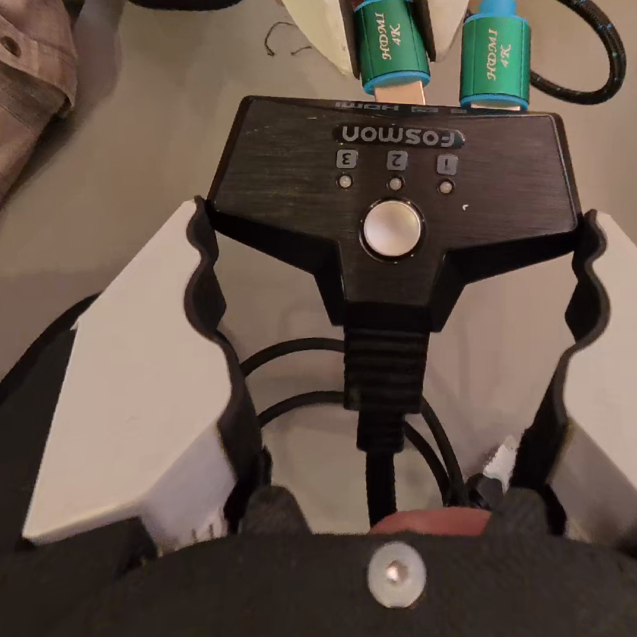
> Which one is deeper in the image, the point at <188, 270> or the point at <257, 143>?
point at <257, 143>
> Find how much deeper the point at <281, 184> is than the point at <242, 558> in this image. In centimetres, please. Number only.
6.6
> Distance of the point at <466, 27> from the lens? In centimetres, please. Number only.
12.3
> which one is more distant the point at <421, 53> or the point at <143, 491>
point at <421, 53>
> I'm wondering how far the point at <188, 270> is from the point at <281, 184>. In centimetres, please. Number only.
3.5
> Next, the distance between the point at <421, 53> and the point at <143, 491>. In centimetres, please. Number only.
12.2
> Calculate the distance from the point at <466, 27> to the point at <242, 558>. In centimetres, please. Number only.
13.8
